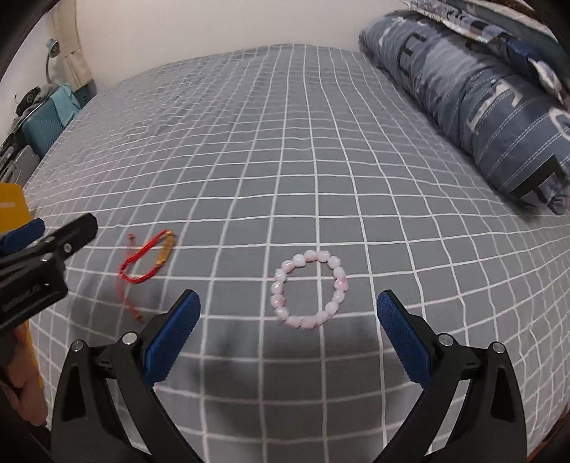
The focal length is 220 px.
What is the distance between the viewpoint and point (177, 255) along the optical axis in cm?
21.0

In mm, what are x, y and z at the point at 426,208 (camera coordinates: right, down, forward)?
(177, -31, 247)

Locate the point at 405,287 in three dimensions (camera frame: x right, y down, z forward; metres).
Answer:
(0.110, 0.053, 0.186)

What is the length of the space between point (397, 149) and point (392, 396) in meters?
0.37

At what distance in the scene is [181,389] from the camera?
132 mm

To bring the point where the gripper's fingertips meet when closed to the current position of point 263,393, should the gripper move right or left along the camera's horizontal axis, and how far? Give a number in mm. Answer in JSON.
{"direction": "left", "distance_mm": 23}

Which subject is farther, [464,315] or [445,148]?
[445,148]

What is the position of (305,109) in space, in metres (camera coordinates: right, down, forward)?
(0.030, -0.267, 0.428)

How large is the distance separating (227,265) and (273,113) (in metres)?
0.36

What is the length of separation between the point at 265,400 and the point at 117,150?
564mm

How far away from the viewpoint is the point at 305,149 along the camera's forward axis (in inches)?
13.02

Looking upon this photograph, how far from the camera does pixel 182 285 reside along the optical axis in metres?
0.19

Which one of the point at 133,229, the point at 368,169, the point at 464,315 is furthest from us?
the point at 368,169

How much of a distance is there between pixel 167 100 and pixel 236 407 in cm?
76.4

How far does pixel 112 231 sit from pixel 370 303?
328mm

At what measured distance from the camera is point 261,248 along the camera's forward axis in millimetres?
217

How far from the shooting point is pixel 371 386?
13.8 cm

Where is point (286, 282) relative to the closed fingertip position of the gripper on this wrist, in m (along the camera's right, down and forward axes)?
(-0.005, 0.009, 0.065)

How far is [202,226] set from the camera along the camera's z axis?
23.5cm

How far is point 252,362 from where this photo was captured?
0.499 ft

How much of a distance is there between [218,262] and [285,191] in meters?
0.12

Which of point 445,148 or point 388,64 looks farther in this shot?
point 388,64

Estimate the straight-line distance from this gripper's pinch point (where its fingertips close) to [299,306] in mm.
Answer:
58

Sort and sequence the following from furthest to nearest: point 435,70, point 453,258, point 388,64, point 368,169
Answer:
point 388,64, point 435,70, point 368,169, point 453,258

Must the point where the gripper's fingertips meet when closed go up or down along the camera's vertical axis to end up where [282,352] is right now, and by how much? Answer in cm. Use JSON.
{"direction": "down", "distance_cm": 6.1}

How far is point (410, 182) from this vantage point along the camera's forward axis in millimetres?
280

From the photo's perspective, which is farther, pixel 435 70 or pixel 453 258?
pixel 435 70
